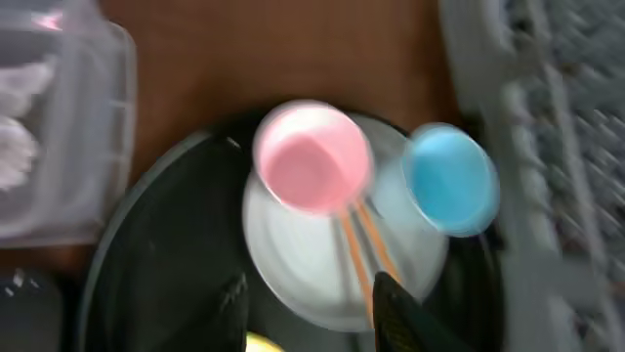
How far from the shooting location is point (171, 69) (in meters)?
0.296

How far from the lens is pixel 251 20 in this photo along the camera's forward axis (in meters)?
0.325

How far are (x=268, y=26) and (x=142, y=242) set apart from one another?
0.783ft

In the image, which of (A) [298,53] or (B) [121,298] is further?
(A) [298,53]

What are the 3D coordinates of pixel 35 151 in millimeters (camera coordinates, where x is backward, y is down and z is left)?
(-243, -20, 215)

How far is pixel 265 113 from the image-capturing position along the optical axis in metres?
0.295

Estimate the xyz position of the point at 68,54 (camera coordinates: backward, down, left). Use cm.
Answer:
(-27.2, -10.6, 21.2)

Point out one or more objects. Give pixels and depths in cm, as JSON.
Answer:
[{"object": "blue cup", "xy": [449, 178], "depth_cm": 24.8}, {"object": "chopsticks", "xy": [356, 256], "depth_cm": 29.5}, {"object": "pink cup", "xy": [312, 157], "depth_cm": 22.7}, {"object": "plate", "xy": [312, 269], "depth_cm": 28.5}]

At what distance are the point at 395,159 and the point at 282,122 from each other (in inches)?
5.84

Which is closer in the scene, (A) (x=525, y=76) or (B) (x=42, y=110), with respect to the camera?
(B) (x=42, y=110)

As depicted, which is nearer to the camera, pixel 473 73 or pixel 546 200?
pixel 546 200

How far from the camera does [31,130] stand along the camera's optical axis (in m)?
0.251

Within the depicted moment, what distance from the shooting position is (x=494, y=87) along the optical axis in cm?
31.4

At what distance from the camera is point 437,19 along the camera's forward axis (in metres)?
0.379

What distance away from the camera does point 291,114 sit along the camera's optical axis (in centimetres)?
21.4

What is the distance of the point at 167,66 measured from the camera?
296mm

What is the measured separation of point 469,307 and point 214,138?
29.3 centimetres
